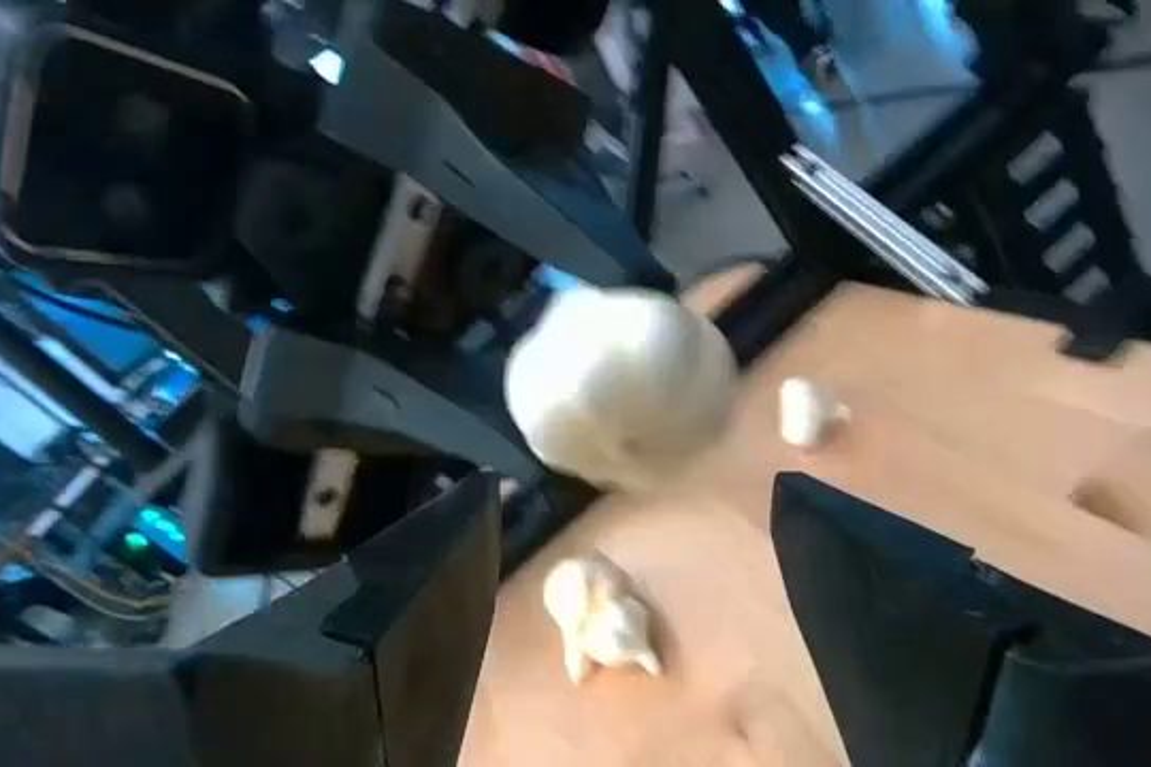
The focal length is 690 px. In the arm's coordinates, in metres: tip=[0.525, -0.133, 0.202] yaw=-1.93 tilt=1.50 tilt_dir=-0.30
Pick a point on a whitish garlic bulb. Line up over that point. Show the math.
Whitish garlic bulb: at (623, 371)
Spot straight below the gripper: (647, 510)
Error right in the picture ≈ 0.011 m (measured in the arm's xy plane; from this camera angle, the point appears left of the landing spot)
Error up in the picture ≈ 0.000 m
Picture right, in the arm's axes = (cos(yaw), sin(yaw)) = (cos(-1.93), sin(-1.93)) = (-0.352, -0.936)
Picture up, in the arm's axes = (-sin(yaw), cos(yaw)) = (0.936, -0.352)
Move = error right · picture right + error up · picture up = 0.011 · (-0.352, -0.936) + 0.000 · (0.936, -0.352) = (-0.004, -0.010) m
Goal = tip + move = (0.525, -0.133) + (-0.004, -0.010) = (0.521, -0.143) m
Length of the move = √((-0.004)² + (-0.010)²) = 0.011 m
Lined up before moving (within 0.02 m)? 0.011 < 0.02, so yes
